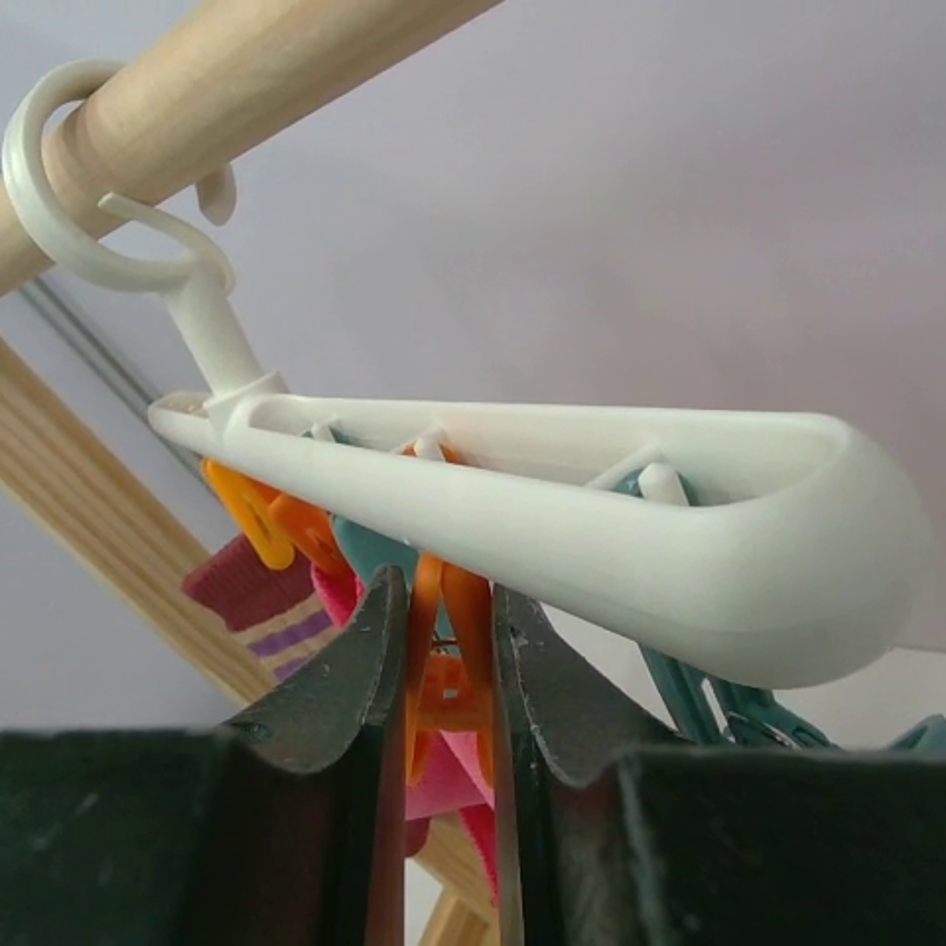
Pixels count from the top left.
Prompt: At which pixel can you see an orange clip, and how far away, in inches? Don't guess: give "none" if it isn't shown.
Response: (470, 615), 5.0 in

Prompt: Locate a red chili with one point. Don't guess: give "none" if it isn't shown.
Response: none

